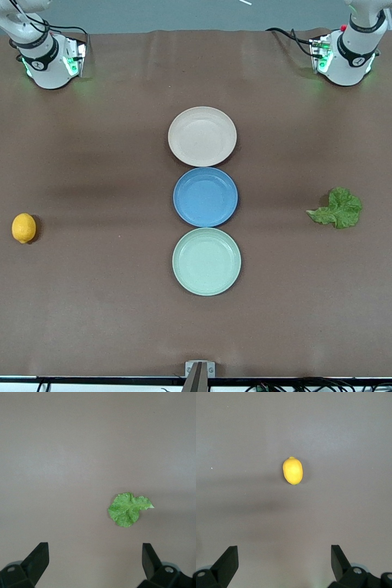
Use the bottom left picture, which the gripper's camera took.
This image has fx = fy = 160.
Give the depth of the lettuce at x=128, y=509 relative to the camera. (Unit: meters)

0.601 m.

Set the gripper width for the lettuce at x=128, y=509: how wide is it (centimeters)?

14.5 cm.

